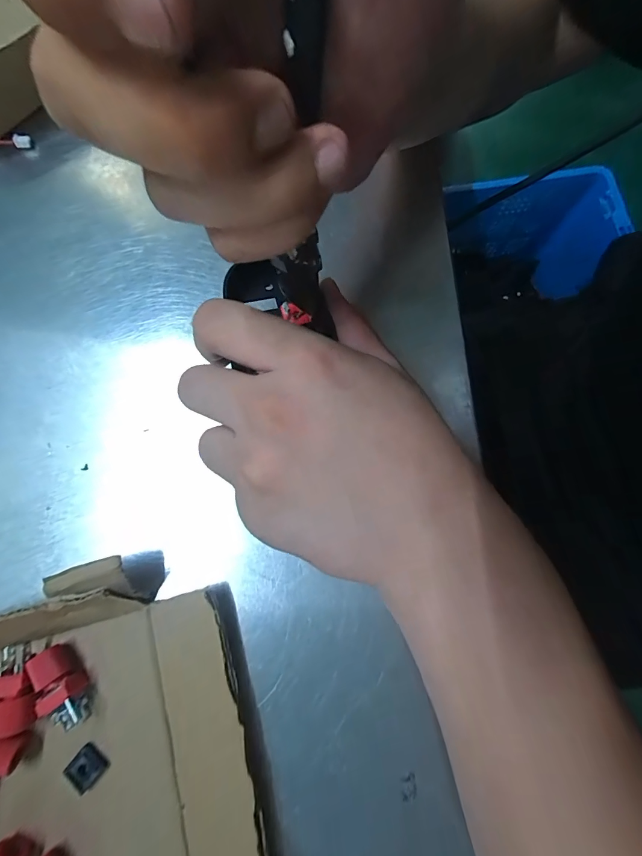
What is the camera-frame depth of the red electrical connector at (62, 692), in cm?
16.6
